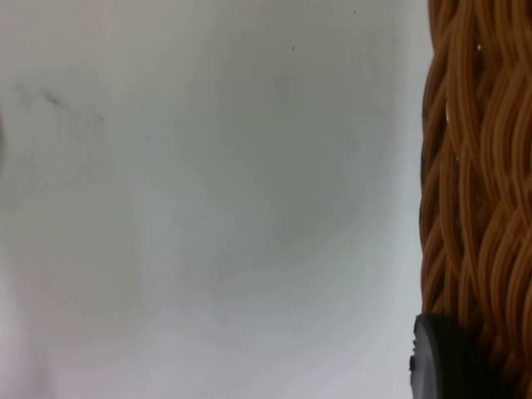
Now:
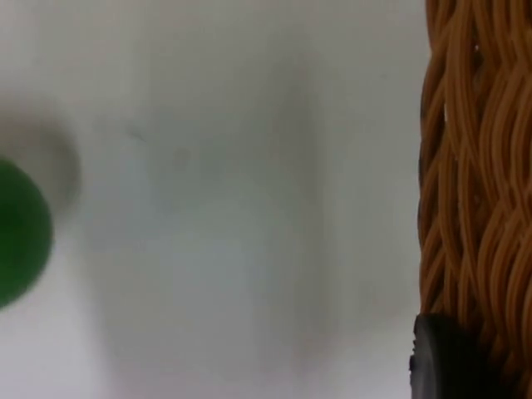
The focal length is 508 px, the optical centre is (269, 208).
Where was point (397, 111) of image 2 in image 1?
[304, 83]
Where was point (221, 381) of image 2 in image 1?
[151, 331]
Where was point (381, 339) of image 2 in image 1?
[302, 291]
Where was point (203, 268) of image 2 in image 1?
[127, 226]
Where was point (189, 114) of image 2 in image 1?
[105, 85]
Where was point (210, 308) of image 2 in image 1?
[137, 264]
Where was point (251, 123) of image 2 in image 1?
[165, 94]
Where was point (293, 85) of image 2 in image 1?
[204, 59]
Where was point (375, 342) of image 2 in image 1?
[297, 294]
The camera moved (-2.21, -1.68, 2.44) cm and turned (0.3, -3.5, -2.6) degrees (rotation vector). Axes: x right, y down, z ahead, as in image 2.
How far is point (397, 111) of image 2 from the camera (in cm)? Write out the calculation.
Match in image 1: (304, 83)
Lens distortion: small
Corrected for the turn = (304, 83) rotated by (-0.3, 3.5, 2.6) degrees = (341, 87)
Disparity in x = 341 - 397 = -56 px
Pixels from centre = 341 - 269 = 72 px
Depth = (focal length × move right - pixels from centre × move ahead) / disparity = (508 × (-2.21) - 72 × 2.44) / (-56) = (-1122.68 - 175.68) / (-56) = -1298.36 / (-56) = 23.2 cm
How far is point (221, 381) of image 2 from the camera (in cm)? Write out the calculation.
Match in image 1: (151, 331)
Lens distortion: small
Corrected for the turn = (151, 331) rotated by (-0.3, 3.5, 2.6) degrees = (178, 328)
Disparity in y = 328 - 381 = -53 px
Pixels from centre = 328 - 208 = 120 px
Depth = (focal length × move down - pixels from centre × move ahead) / disparity = (508 × (-1.68) - 120 × 2.44) / (-53) = (-853.44 - 292.8) / (-53) = -1146.24 / (-53) = 21.6 cm
